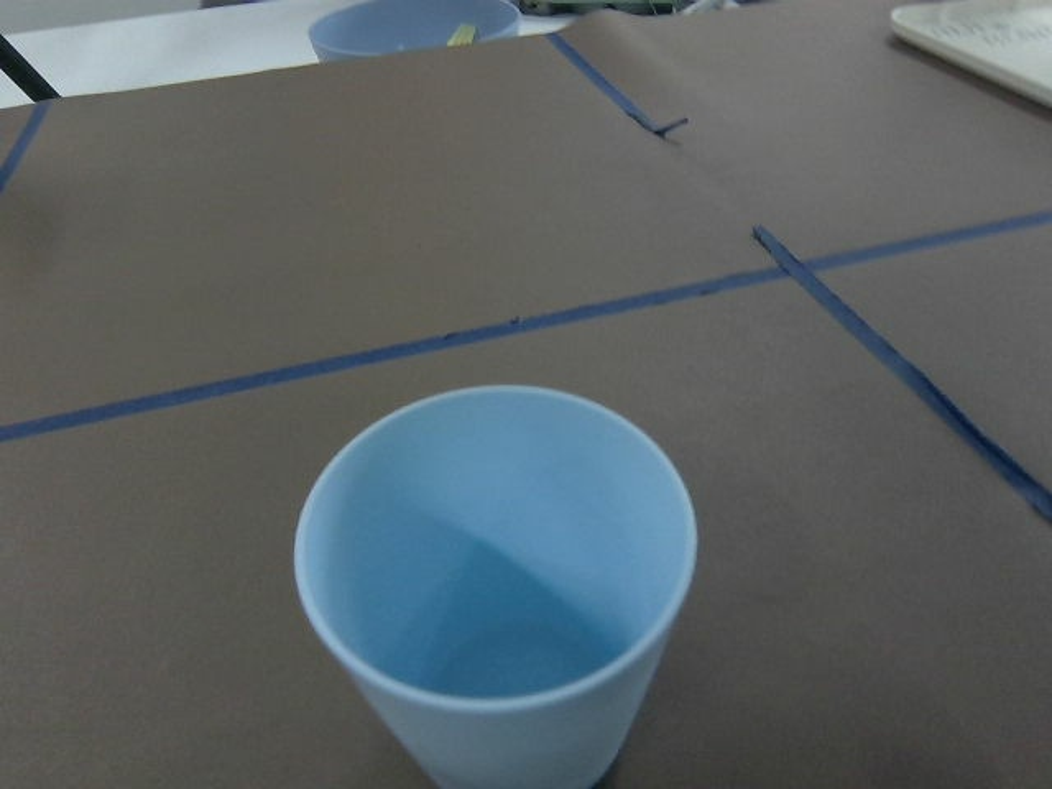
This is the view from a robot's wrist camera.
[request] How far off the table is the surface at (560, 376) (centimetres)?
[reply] 0.0 centimeters
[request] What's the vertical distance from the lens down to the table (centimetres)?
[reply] 20.1 centimeters
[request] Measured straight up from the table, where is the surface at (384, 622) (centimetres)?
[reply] 3.3 centimeters
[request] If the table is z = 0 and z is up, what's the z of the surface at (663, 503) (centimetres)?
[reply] 7.0 centimeters
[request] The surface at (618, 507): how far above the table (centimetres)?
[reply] 5.9 centimeters
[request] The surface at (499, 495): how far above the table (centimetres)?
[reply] 5.0 centimeters
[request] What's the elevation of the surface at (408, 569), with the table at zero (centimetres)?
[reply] 3.8 centimeters
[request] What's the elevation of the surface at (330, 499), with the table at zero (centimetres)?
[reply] 6.9 centimeters
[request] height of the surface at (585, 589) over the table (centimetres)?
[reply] 2.7 centimeters
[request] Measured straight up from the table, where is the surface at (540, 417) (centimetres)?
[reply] 7.6 centimeters
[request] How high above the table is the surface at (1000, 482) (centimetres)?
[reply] 0.0 centimeters
